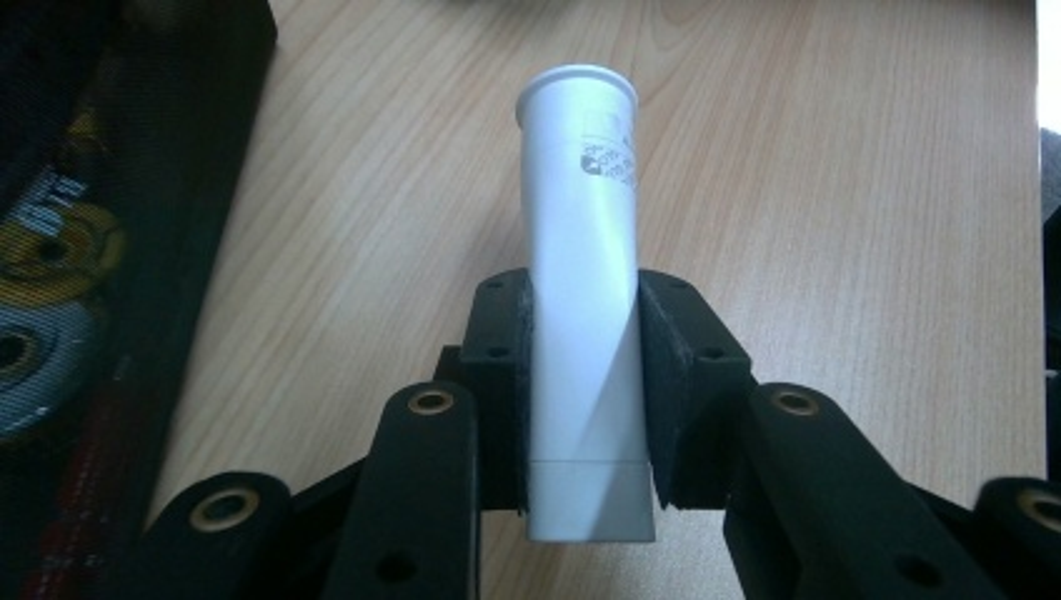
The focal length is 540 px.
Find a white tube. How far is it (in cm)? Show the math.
Location: (581, 286)
Endpoints: (572, 65), (591, 540)
Size in pixels = √((591 - 572)² + (540 - 65)²) = 475 px
True size ≈ 9.1 cm
Distance = focal length × true size / size in pixels = 540 × 9.1 / 475 = 10.3 cm
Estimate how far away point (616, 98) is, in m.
0.116
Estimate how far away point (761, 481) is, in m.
0.066
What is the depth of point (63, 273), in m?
0.131
